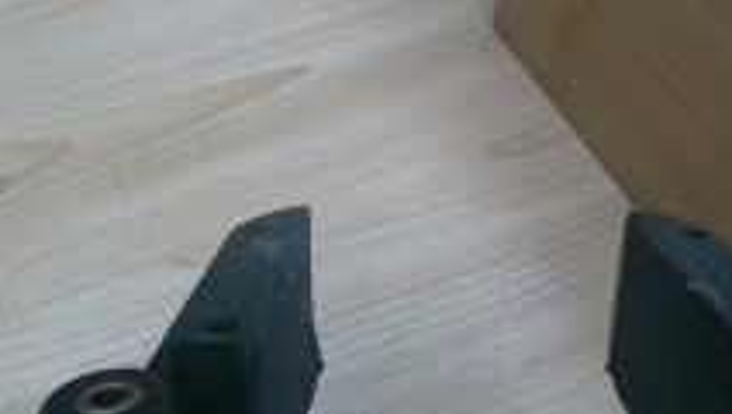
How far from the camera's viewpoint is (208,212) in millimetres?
200

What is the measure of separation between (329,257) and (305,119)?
4.8 cm

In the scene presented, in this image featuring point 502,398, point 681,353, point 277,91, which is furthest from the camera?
point 277,91

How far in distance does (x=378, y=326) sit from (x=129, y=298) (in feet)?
0.201

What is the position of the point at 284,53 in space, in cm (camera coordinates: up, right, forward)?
(4.7, -2.5, 23.5)

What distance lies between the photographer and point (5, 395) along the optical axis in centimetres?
17.0

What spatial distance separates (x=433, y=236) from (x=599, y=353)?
2.00 inches

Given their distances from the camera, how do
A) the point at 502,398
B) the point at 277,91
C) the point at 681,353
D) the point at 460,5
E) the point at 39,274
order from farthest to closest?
the point at 460,5, the point at 277,91, the point at 39,274, the point at 502,398, the point at 681,353

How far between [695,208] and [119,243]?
14.4cm

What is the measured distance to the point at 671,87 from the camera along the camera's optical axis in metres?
0.171

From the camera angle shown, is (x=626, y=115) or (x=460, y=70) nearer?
(x=626, y=115)

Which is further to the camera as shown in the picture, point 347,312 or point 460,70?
point 460,70

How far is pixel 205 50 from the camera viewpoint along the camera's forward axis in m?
0.236

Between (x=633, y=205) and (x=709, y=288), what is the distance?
0.126 metres

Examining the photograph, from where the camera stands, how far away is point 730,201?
165mm

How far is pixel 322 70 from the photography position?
0.757ft

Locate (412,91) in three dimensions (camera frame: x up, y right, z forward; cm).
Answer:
(3.4, 1.4, 22.5)

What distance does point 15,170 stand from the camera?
209 mm

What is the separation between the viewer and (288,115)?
220mm

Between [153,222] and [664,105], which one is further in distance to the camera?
[153,222]

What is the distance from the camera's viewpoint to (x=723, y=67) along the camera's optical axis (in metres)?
0.154

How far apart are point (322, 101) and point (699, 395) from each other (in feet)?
0.525

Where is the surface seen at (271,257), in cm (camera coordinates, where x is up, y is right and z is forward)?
(-0.6, -1.1, 9.0)
